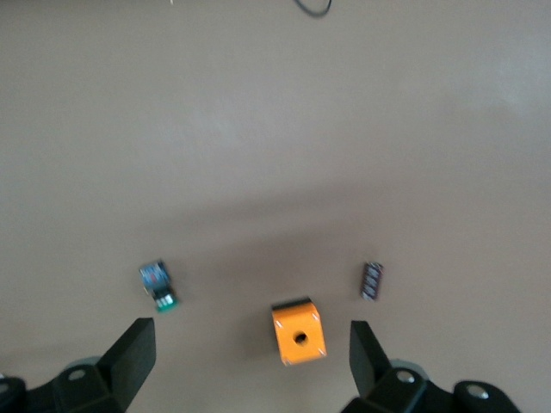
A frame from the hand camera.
- what depth is the spot at pixel x=163, y=239 at
[1] 31.8 in
[2] 21.7 in
- 2
- Roughly how far is the spot at pixel x=163, y=239 from the spot at pixel x=295, y=110 in the actual scene?
[1] 3.8 in
[2] 6.8 in
[3] 21.3 in
[4] 12.0 in
- 4
- At what distance from the camera does the spot at pixel x=102, y=326 appear?
[1] 4.3 in
[2] 22.1 in
[3] 7.4 in
[4] 12.8 in
- 2
- Find the depth of the spot at pixel x=295, y=110.
[1] 21.6 in
[2] 36.9 in
- 1
